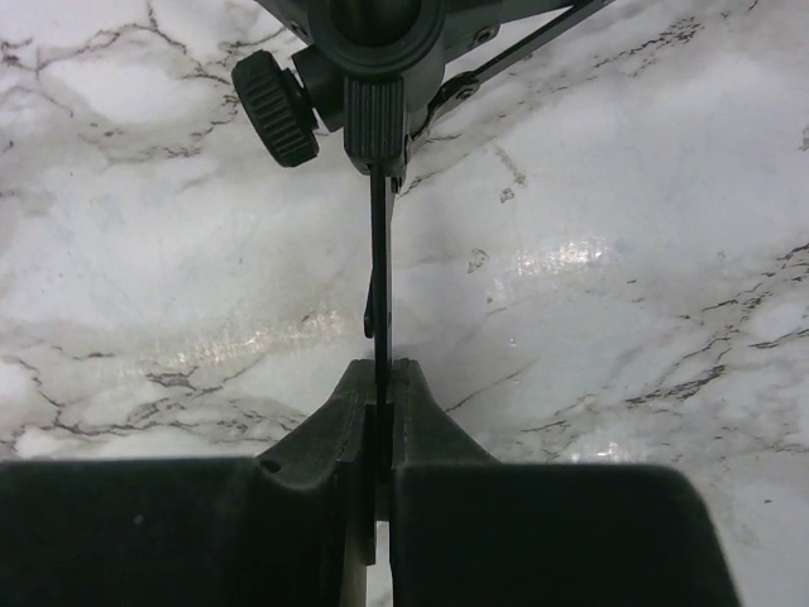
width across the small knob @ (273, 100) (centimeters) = 1.2
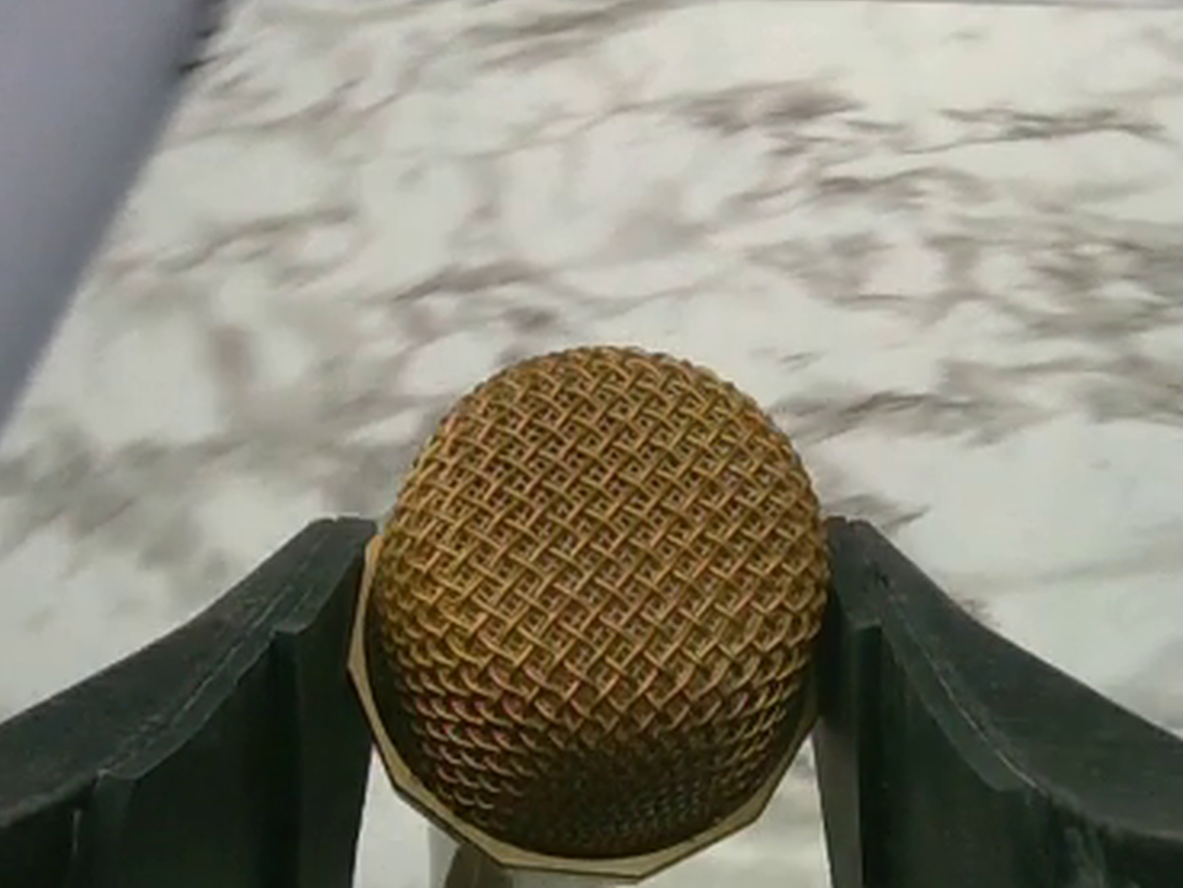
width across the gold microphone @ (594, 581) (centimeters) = 4.3
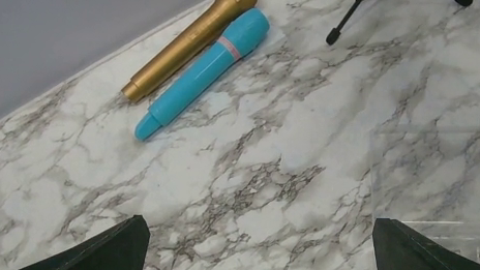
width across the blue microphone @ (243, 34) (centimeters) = 3.5
